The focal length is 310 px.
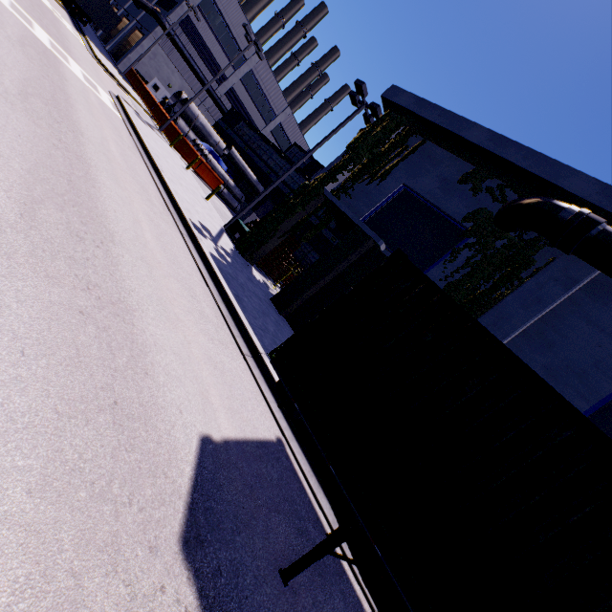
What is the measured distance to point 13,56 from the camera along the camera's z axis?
803 centimetres

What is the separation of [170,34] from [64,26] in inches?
604

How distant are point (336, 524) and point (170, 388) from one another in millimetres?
3673

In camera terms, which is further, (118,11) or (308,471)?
(118,11)

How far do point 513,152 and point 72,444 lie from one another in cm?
1390

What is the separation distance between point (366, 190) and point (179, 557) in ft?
46.6

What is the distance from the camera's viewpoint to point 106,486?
8.49 ft

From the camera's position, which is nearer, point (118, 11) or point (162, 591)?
point (162, 591)

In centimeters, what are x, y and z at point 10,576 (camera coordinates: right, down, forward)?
(-173, 158, 179)

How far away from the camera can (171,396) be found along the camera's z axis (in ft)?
13.3

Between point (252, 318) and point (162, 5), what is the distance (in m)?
46.4

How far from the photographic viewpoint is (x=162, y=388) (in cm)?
401

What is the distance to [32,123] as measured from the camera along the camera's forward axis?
623 cm

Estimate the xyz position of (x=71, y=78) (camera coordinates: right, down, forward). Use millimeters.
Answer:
(-9062, -8767, 11812)

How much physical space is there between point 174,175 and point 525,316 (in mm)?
15650

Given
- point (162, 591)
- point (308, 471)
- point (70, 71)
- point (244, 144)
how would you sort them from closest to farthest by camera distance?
point (162, 591) < point (308, 471) < point (70, 71) < point (244, 144)

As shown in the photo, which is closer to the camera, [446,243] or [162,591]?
[162,591]

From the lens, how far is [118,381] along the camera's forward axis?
11.4ft

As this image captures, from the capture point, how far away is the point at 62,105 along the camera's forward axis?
8.66 meters

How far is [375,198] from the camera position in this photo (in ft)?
45.0

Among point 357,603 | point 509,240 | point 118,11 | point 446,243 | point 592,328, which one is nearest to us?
point 357,603

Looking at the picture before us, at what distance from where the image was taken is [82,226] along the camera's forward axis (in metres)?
5.12

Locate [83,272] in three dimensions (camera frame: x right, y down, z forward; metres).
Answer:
(-3.13, -0.48, 4.31)
